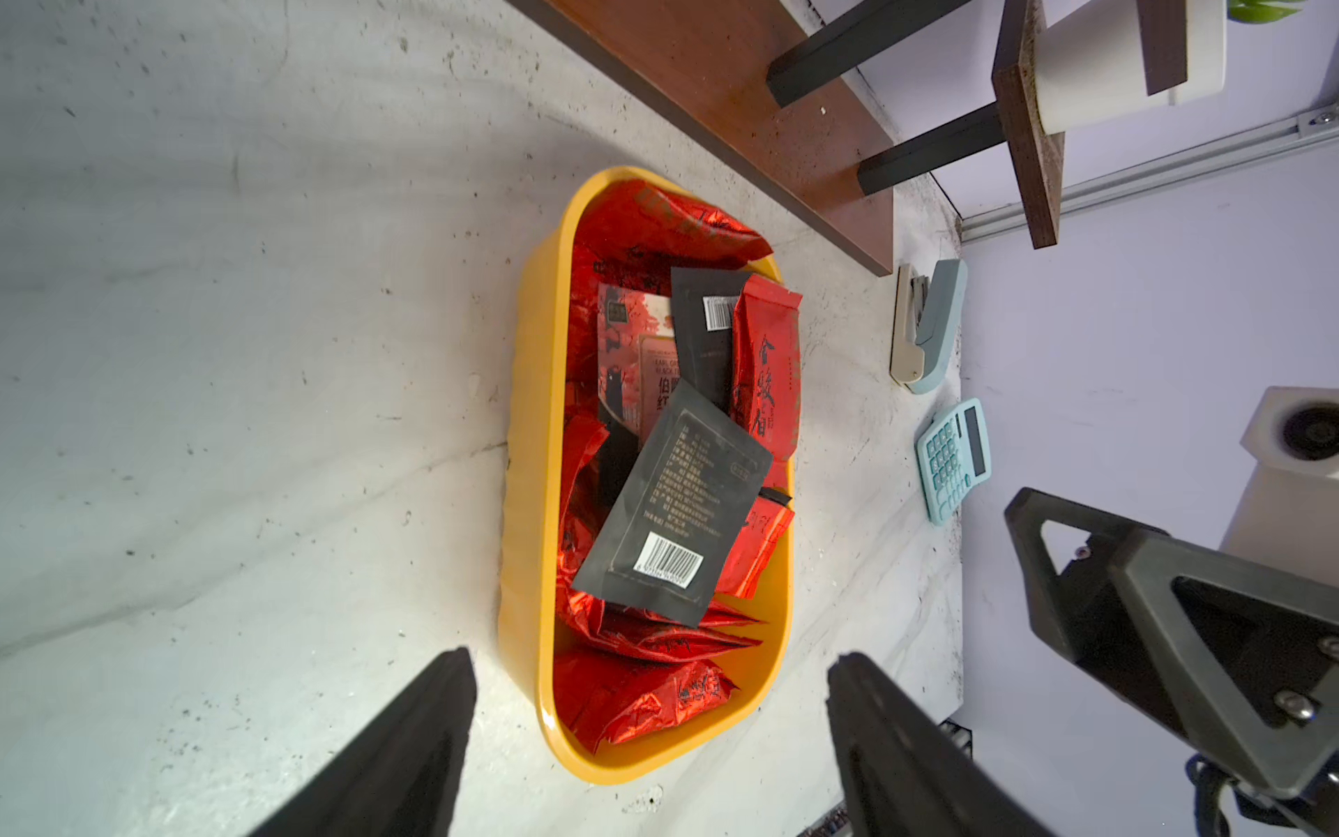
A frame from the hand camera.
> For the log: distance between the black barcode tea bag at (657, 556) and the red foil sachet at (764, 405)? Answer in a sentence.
The estimated distance from the red foil sachet at (764, 405) to the black barcode tea bag at (657, 556) is 9.2 cm.
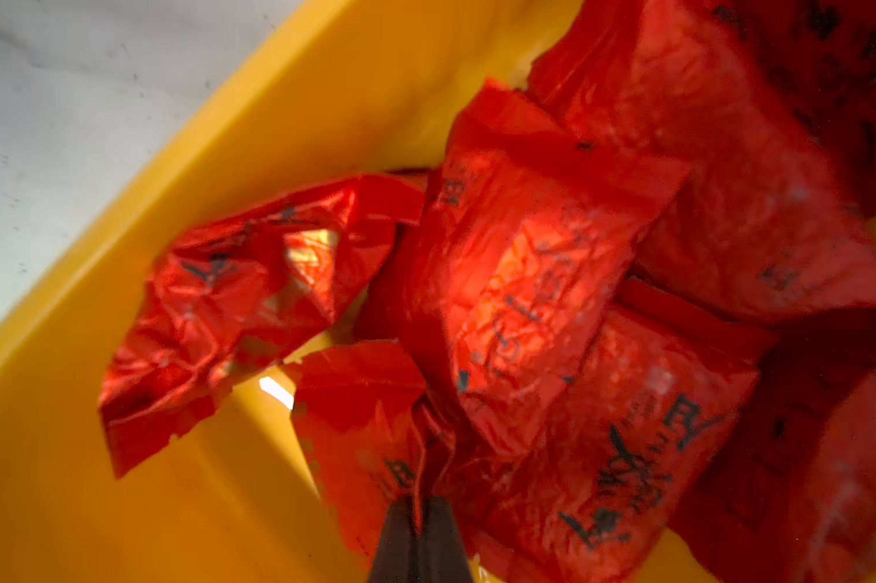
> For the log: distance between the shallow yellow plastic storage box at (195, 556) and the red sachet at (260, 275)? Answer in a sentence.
The estimated distance from the red sachet at (260, 275) to the shallow yellow plastic storage box at (195, 556) is 9.1 cm.
